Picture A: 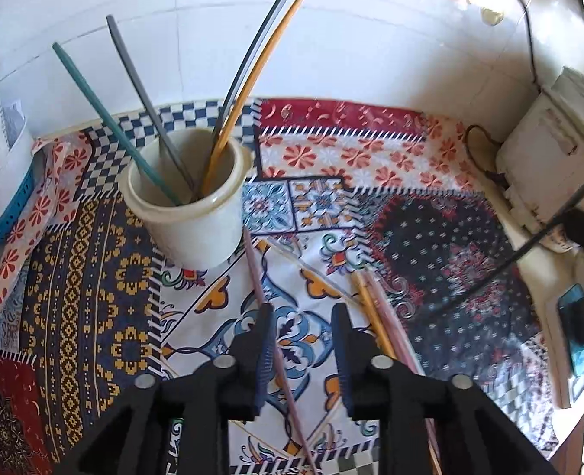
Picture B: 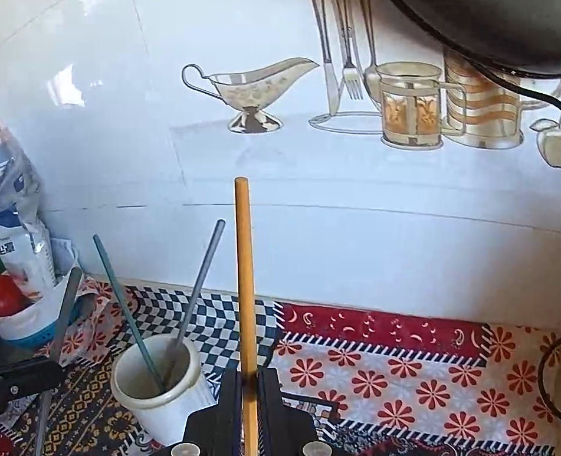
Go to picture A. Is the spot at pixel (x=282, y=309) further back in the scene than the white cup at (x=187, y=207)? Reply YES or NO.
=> YES
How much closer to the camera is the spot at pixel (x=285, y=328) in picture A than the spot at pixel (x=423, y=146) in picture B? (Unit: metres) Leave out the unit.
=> 0.084
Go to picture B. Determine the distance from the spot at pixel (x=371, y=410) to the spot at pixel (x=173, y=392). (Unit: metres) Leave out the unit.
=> 0.202
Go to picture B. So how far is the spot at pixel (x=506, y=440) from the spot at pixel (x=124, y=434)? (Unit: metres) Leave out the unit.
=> 0.418
